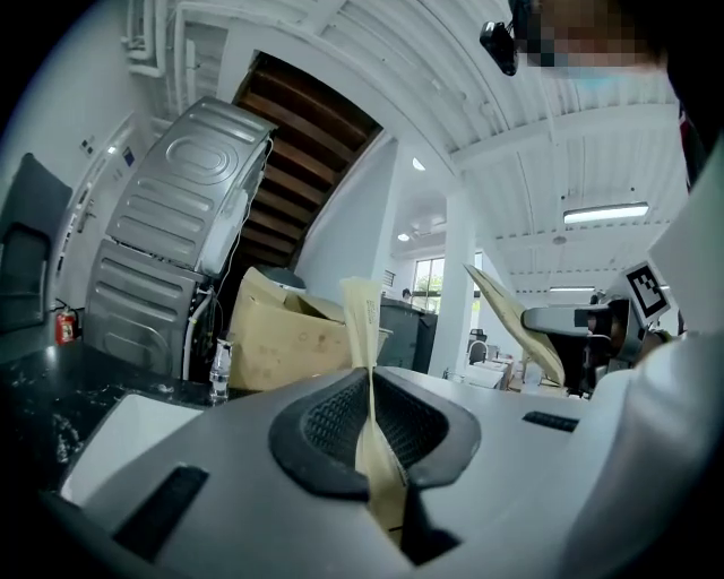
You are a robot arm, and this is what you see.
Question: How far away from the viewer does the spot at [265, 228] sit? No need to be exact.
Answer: 6 ft, roughly.

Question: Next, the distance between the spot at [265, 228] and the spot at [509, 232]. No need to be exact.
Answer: They're about 12 ft apart.

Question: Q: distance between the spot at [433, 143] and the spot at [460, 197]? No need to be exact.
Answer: My estimate is 2 ft.

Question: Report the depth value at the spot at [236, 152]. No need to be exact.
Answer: 2 ft from the camera.

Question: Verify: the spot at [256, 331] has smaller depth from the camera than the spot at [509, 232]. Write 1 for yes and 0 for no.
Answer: 1

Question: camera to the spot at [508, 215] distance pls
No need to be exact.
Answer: Estimated at 6 ft.

